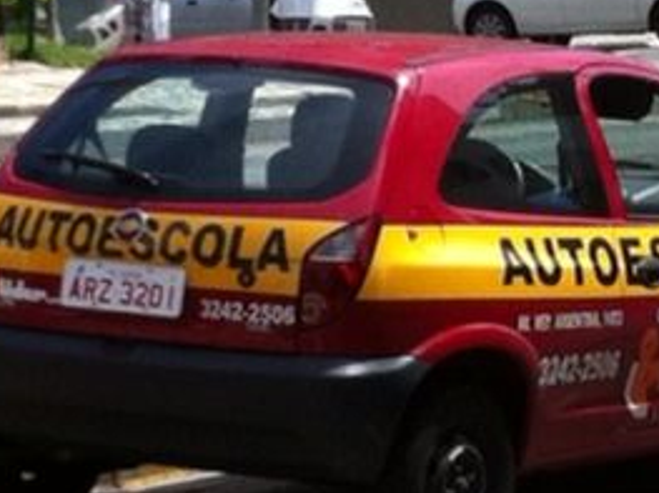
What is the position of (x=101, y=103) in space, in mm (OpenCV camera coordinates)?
(-670, -420, 9194)

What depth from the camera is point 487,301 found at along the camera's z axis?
8758mm

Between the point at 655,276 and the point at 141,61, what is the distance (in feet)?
5.45

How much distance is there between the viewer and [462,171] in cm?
892

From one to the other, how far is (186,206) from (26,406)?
730 mm

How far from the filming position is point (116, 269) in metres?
8.77

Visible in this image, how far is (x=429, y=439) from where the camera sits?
8579 millimetres

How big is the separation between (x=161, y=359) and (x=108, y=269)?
0.34m

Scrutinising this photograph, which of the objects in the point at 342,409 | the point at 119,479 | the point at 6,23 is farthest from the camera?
the point at 6,23

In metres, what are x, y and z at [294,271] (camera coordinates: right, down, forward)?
(-0.10, 0.07, 8.50)

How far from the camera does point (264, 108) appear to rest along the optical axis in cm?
892

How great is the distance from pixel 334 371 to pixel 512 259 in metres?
0.76

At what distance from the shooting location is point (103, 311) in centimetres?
876

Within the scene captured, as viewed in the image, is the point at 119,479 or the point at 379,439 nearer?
the point at 379,439

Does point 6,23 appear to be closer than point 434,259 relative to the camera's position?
No

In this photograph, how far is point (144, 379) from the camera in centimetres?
860

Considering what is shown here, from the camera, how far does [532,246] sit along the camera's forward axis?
8.97 meters

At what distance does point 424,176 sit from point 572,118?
0.79m

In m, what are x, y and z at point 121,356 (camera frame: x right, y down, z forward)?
(-0.57, 0.30, 8.67)

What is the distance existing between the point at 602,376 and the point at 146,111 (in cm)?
154

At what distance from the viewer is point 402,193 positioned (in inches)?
341

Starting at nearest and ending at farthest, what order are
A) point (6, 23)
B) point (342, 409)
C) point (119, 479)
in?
point (342, 409)
point (119, 479)
point (6, 23)
